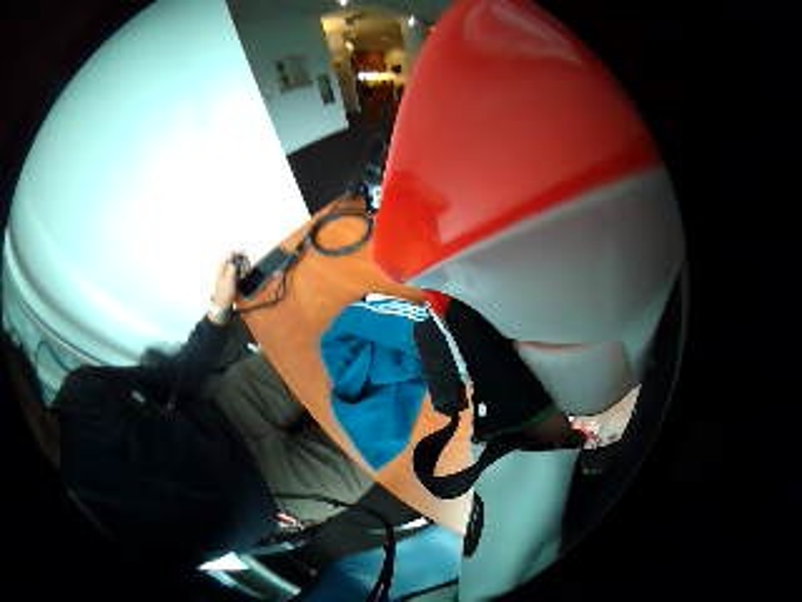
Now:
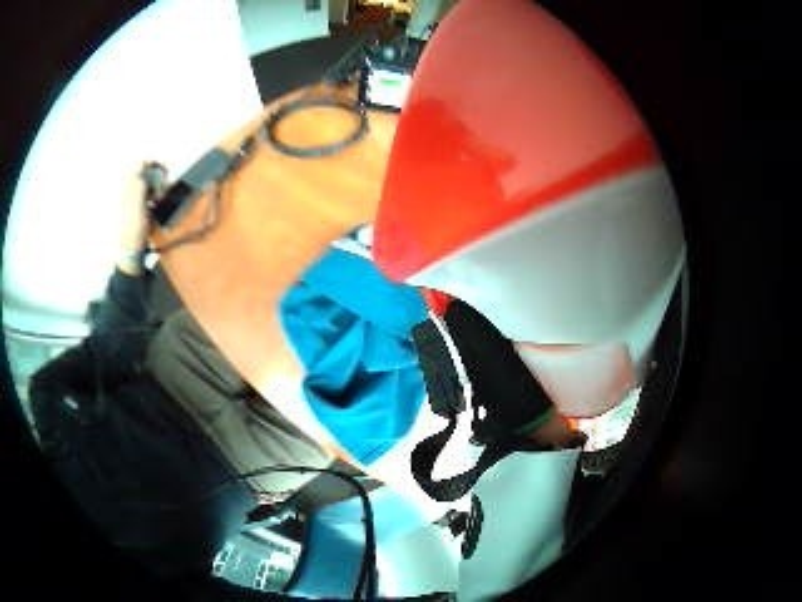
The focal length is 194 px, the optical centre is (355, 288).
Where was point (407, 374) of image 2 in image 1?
[403, 387]
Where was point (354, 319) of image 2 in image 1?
[365, 346]
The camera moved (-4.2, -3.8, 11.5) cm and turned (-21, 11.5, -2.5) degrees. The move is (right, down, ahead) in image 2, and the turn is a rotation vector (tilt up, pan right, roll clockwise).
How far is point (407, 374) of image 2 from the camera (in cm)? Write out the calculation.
In image 1: (403, 387)
Lens distortion: too large to triangulate
Depth by eye ≈ 15.7 cm
